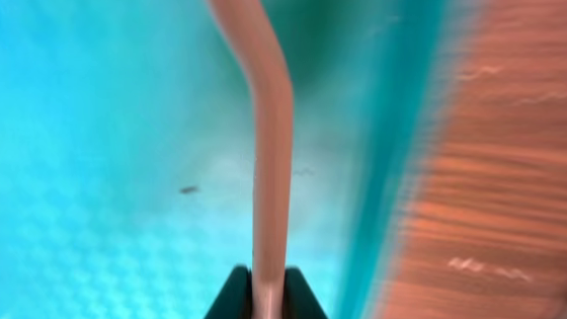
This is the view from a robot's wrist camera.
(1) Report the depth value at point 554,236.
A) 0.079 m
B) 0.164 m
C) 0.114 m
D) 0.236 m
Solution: B
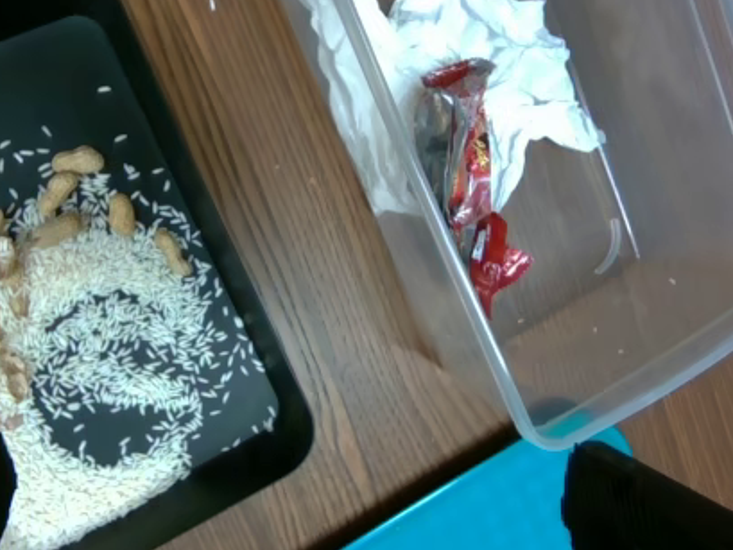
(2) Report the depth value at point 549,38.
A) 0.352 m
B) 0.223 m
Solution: A
